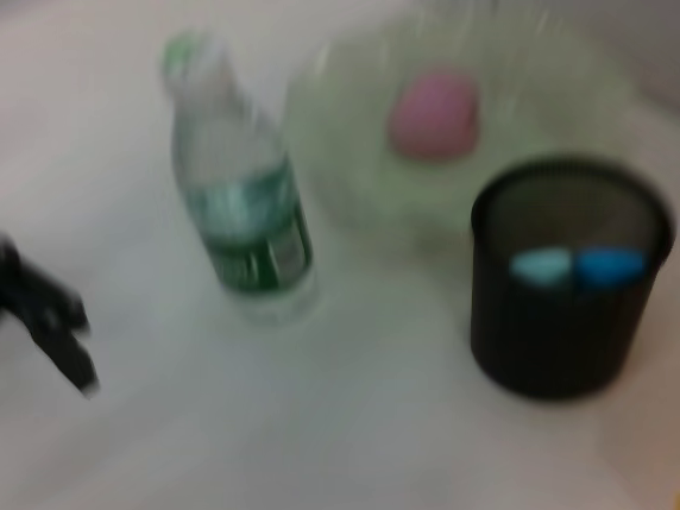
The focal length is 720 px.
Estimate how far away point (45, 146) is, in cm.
56.3
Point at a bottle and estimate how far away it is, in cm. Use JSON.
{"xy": [244, 207], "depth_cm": 36.0}
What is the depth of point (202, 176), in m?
0.353
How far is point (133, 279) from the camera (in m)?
0.457
